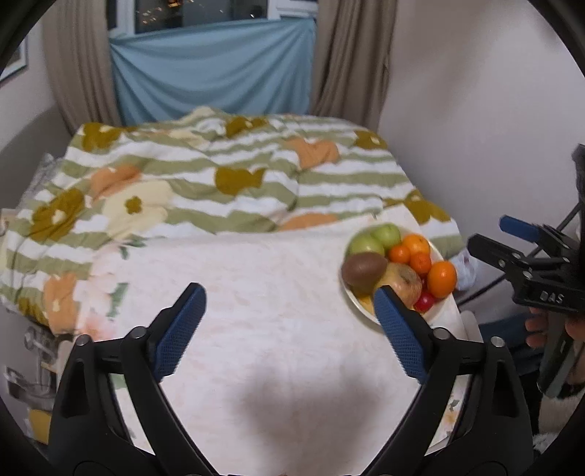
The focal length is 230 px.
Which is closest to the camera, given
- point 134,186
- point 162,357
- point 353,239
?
point 162,357

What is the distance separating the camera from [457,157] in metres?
0.692

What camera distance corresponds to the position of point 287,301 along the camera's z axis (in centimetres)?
31.4

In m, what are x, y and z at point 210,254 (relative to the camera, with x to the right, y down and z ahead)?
(-0.134, 0.028, 0.351)

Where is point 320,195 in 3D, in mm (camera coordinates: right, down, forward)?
(96, -143, 751)

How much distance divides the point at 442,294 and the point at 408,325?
0.267 meters

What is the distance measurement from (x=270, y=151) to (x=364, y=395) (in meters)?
0.838

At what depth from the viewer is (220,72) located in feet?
3.446

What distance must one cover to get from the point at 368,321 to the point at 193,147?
3.044 feet

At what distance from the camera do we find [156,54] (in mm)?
825

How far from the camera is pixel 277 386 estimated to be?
0.237m

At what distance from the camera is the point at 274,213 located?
0.609 meters

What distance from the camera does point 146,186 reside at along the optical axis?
0.637 metres

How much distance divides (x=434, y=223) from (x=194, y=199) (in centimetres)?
74.5

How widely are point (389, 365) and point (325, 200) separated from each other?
55.4 centimetres

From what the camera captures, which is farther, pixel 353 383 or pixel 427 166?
pixel 427 166

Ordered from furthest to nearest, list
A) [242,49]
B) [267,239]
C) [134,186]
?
[242,49] → [134,186] → [267,239]

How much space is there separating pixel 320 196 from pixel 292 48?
3.415ft

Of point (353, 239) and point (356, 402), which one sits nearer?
point (356, 402)

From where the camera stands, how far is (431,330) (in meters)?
0.072

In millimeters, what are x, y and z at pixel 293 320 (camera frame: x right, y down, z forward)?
(2, 113, 297)

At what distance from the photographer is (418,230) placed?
15.96 inches

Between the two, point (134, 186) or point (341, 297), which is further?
point (134, 186)
